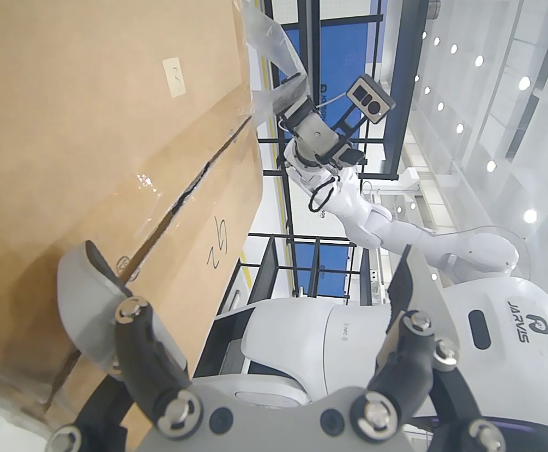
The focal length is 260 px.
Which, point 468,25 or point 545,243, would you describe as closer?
point 545,243

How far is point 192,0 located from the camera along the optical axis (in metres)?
0.169

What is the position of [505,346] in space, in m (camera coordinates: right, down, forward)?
(0.338, 0.175, 0.349)

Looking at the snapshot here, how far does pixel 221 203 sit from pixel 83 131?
13.6 centimetres

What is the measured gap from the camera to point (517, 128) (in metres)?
3.720

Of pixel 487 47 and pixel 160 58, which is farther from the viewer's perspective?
pixel 487 47

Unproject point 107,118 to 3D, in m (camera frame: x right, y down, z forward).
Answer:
(-0.070, -0.045, 0.110)

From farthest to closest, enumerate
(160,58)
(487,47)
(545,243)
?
1. (487,47)
2. (545,243)
3. (160,58)

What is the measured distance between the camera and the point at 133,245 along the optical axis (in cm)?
13.0

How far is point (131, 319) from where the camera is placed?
0.075 metres

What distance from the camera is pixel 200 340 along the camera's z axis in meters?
0.206

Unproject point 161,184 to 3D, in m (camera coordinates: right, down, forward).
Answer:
(-0.064, -0.024, 0.150)

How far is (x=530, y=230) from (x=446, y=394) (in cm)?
508.4

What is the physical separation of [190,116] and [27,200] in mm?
117

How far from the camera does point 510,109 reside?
3.735m

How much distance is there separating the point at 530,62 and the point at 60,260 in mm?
5401

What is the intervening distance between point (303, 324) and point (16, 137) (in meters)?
0.550

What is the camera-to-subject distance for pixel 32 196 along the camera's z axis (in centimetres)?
8.2

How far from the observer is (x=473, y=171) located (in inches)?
175.98

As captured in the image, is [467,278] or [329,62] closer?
[467,278]

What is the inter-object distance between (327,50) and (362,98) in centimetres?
273.7

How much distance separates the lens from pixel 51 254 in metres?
0.088

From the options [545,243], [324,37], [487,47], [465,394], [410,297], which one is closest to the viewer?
[465,394]
